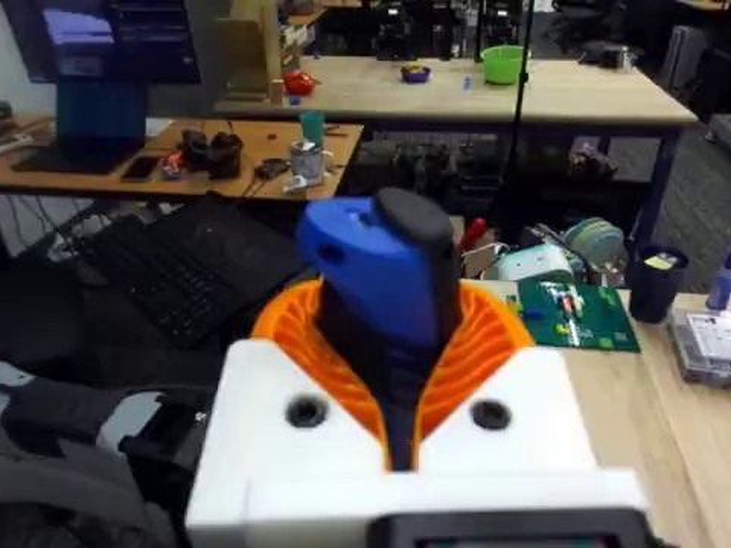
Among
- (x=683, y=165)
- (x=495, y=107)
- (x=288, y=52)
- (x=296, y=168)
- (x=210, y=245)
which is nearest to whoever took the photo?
(x=210, y=245)

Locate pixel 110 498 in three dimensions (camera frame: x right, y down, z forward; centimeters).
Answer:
(-21.0, 18.5, 46.8)

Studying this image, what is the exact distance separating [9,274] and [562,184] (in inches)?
82.22

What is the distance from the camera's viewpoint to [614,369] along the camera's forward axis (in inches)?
29.75

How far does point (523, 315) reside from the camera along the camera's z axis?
852 millimetres

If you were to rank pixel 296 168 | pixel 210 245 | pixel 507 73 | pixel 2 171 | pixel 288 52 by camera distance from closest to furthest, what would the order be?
1. pixel 210 245
2. pixel 296 168
3. pixel 2 171
4. pixel 507 73
5. pixel 288 52

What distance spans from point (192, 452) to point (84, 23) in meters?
1.855

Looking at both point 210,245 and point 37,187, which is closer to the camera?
point 210,245

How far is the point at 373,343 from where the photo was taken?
16.5 centimetres

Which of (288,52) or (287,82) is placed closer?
(287,82)

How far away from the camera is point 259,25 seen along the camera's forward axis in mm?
2227

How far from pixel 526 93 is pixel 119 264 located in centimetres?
183.6

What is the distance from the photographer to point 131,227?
1.146 metres

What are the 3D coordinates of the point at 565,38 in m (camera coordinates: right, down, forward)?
(2.035, -2.395, 5.562)

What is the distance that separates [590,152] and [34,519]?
2.663 m

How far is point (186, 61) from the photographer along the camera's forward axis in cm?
182.1

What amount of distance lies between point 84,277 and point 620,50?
281.9cm

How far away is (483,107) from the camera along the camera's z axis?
219.5cm

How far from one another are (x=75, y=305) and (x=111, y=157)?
48.9 cm

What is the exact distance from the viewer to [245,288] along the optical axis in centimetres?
95.3

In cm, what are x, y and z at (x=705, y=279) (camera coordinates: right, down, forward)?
(151.1, 2.4, 242.5)

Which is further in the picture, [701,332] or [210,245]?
[210,245]

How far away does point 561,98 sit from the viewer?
7.337 ft
